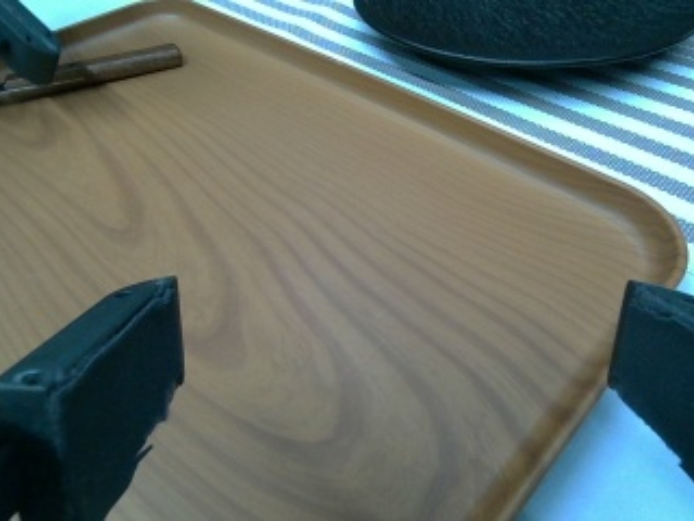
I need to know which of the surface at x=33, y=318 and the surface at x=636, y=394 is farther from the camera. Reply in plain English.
Comparing how far the surface at x=33, y=318 and the surface at x=636, y=394 are from the camera, the farther is the surface at x=33, y=318.

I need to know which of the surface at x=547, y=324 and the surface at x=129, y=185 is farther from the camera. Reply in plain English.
Comparing how far the surface at x=547, y=324 and the surface at x=129, y=185 are from the camera, the farther is the surface at x=129, y=185.

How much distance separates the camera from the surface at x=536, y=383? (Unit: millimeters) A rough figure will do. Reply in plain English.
As far as I can tell, the surface at x=536, y=383 is 140 millimetres from the camera.

